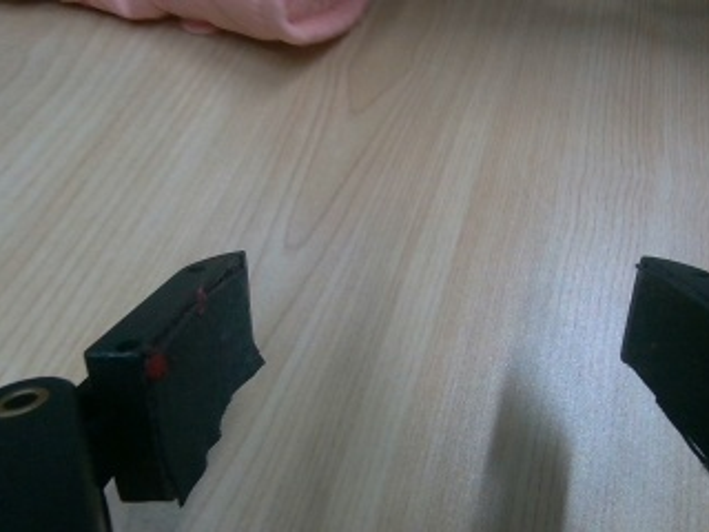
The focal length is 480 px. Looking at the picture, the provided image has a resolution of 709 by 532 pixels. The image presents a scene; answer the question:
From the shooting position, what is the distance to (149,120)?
0.17 meters

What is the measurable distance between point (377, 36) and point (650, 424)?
0.16m

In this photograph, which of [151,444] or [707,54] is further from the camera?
[707,54]

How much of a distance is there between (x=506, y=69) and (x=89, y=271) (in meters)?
0.15

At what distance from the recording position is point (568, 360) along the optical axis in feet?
0.40

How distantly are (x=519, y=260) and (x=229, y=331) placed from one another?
85 mm

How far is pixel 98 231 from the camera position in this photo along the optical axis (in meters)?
0.15

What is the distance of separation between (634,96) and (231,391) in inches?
6.61

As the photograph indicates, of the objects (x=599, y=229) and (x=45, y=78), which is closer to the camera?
(x=599, y=229)

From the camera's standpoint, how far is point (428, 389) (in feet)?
0.40

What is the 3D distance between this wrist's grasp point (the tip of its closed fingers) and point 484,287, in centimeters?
2.8

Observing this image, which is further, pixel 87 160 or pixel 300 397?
pixel 87 160

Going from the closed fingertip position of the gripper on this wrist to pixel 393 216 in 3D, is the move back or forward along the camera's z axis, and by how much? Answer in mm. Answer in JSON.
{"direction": "forward", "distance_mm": 35}

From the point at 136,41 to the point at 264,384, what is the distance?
0.491 ft

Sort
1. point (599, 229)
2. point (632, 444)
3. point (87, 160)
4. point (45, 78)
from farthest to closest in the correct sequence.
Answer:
point (45, 78), point (87, 160), point (599, 229), point (632, 444)

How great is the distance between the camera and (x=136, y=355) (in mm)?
66

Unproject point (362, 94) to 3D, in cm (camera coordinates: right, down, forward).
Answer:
(0.3, -6.2, 17.2)

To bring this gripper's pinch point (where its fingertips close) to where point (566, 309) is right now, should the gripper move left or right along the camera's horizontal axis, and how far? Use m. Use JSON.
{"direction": "right", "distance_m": 0.039}

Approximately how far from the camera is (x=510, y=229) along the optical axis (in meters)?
0.14

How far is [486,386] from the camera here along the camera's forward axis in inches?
4.73

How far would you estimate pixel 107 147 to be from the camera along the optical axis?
166mm

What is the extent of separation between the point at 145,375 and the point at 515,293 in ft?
0.32

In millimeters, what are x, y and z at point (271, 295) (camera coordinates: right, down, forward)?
(-23, 8, 136)

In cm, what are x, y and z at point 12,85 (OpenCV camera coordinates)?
(-12.4, -6.6, 18.4)

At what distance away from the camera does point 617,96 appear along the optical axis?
16.6cm

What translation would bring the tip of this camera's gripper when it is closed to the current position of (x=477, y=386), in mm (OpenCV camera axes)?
(12, 24, 9)

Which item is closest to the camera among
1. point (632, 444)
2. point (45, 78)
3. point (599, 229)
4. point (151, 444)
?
point (151, 444)
